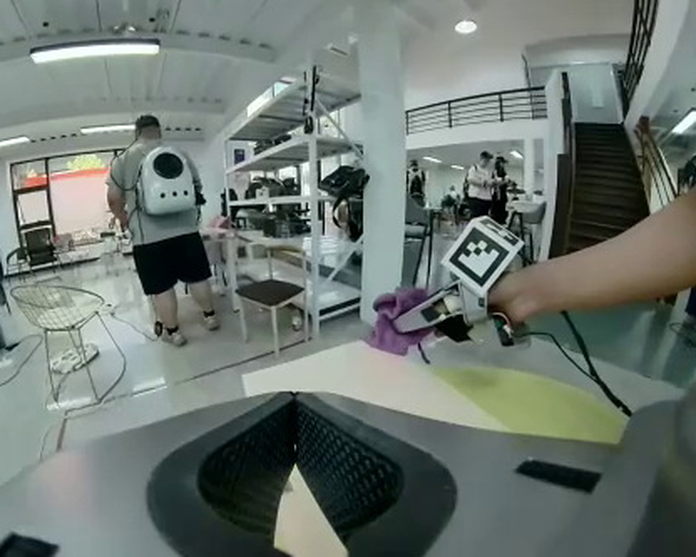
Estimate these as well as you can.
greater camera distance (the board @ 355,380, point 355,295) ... point 355,295
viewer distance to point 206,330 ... 6.0 ft
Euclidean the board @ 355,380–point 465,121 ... 26.8 ft
